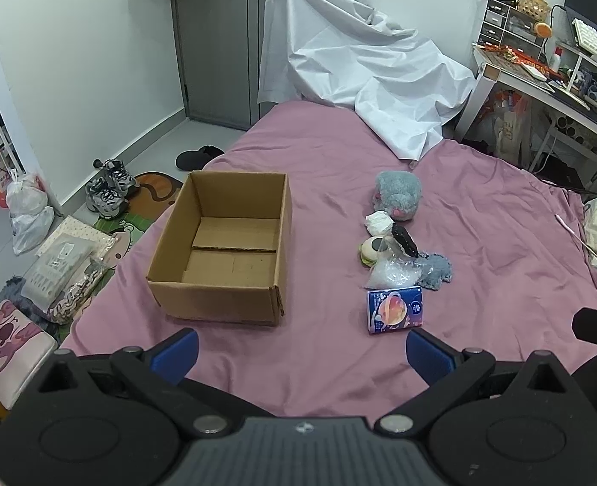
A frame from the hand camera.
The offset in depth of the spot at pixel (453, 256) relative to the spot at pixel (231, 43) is -31.7 inches.
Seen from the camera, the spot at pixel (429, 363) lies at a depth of 4.3 inches.
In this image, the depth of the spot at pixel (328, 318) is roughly 16.0 inches.
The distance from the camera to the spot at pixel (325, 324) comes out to 15.7 inches.
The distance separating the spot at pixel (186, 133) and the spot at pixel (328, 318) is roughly 59.8 inches.
